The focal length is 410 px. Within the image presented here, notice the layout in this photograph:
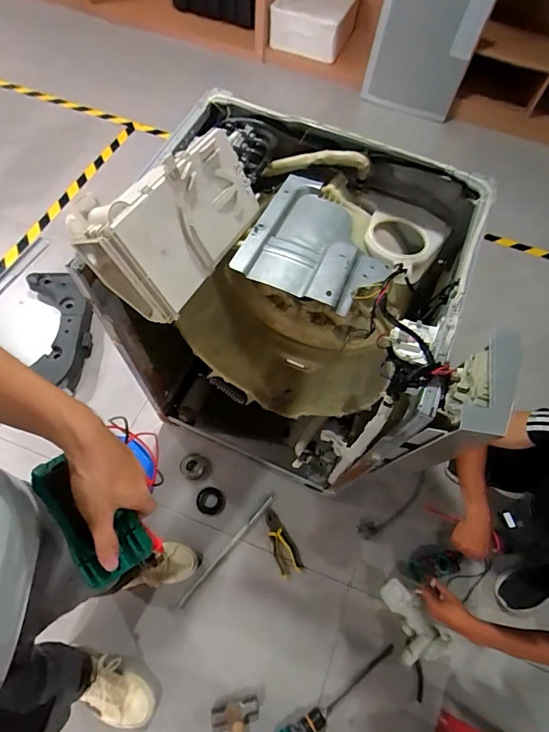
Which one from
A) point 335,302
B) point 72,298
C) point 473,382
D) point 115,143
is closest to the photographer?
point 473,382

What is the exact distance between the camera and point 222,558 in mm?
1136

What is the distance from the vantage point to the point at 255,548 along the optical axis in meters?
1.157

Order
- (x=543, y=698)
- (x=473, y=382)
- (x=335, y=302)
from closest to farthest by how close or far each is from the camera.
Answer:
(x=473, y=382)
(x=335, y=302)
(x=543, y=698)

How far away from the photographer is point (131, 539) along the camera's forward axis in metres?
0.406

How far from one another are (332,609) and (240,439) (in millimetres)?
545

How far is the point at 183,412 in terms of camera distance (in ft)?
4.351

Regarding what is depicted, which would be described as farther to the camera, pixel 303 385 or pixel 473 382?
pixel 303 385

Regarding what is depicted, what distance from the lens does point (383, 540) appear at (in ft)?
3.863

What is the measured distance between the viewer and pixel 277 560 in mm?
1147

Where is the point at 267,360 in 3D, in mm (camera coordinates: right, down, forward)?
(-20, -16, 1180)

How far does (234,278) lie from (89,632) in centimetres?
95.6

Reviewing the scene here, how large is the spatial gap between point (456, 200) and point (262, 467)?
0.866 metres

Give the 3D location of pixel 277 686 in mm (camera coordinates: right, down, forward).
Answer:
(8, 791, 1007)

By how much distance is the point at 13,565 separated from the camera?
0.388 m

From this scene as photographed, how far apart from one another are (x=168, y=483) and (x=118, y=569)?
84.5cm

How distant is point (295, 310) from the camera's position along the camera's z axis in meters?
1.109

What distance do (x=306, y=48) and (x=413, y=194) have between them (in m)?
1.668

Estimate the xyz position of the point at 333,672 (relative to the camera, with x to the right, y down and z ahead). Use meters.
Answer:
(0.150, 0.778, 1.036)

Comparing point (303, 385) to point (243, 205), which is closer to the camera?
point (243, 205)

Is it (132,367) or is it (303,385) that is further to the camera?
(303,385)

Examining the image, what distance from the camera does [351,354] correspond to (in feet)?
3.722

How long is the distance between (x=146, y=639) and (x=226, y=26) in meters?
2.719
